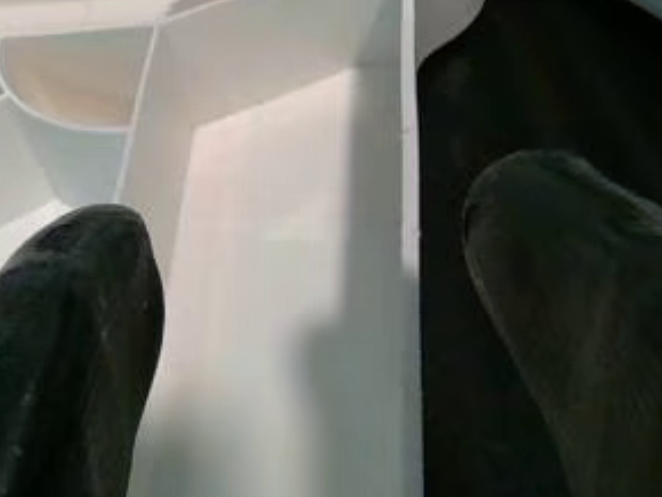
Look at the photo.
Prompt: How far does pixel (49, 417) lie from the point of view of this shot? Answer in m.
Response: It's roughly 0.066 m from the lens.

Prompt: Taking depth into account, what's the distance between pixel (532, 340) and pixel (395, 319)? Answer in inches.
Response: Roughly 2.6 in.

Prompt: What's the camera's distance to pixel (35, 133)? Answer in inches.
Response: I'd estimate 7.2 in.

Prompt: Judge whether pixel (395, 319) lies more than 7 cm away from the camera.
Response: Yes

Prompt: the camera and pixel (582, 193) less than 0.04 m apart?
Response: No

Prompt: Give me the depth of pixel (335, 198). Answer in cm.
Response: Estimated at 18.0 cm.

